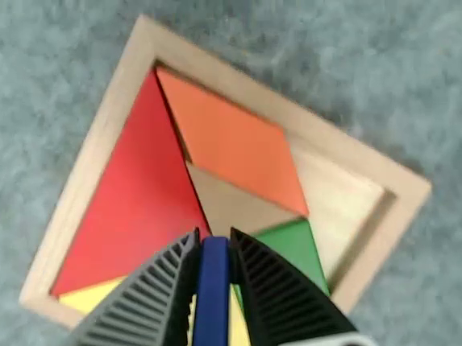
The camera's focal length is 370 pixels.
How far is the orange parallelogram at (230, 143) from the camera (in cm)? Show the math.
Real span ~ 2.4 cm
Opposite edges: (215, 174), (247, 111)
Span in the image = sqrt((247 - 215)**2 + (174 - 111)**2) = 71 px
Distance from the camera = focal length * real span / span in the image = 370 * 2.4 / 71 = 12.5 cm
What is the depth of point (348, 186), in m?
0.129
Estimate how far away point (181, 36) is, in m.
0.121
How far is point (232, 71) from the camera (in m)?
0.117
